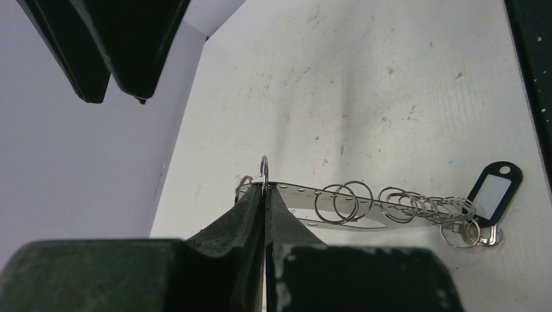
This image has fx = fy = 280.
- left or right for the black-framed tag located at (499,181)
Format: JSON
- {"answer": "right"}
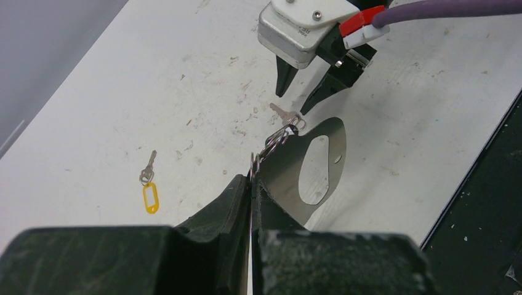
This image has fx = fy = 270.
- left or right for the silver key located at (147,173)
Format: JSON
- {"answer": "left"}
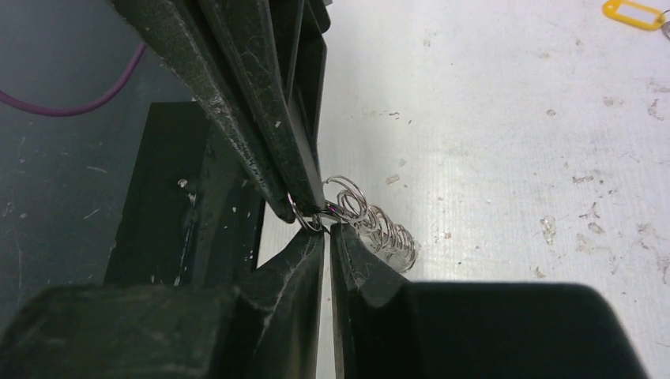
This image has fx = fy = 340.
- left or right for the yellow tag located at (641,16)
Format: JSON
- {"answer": "right"}
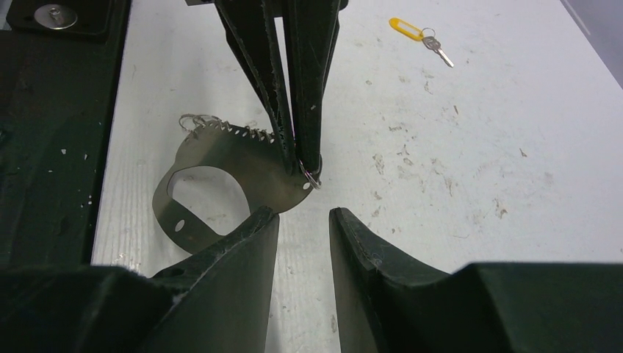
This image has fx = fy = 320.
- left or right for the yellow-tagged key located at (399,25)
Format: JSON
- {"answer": "right"}
